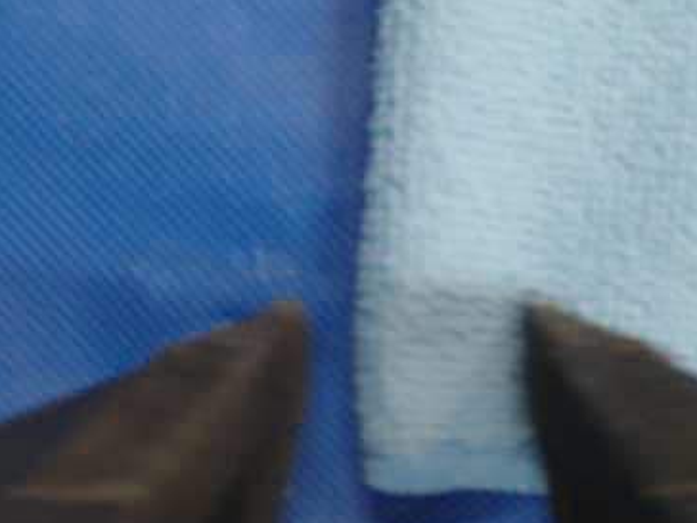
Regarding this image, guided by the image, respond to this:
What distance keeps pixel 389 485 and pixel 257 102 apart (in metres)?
0.055

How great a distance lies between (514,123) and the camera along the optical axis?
0.518 ft

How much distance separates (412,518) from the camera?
0.166m

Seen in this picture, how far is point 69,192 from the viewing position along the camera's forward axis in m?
0.163

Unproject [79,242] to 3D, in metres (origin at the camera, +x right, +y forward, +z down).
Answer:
(-0.036, 0.163, -0.003)

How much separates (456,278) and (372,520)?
0.116ft

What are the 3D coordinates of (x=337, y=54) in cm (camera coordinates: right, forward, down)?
(-0.1, 16.2, -2.7)

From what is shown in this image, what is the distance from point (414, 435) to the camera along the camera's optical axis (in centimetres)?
17.2

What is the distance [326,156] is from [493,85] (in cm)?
2.4

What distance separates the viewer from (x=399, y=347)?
0.563 ft

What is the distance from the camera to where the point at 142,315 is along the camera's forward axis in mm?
162

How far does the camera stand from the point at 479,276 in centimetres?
17.1

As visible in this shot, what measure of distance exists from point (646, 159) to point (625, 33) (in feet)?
0.056

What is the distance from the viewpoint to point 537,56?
15.9 cm

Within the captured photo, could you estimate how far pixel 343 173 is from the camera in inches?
6.38

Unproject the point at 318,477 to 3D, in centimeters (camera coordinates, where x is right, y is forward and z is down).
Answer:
(-0.4, 16.3, 2.9)
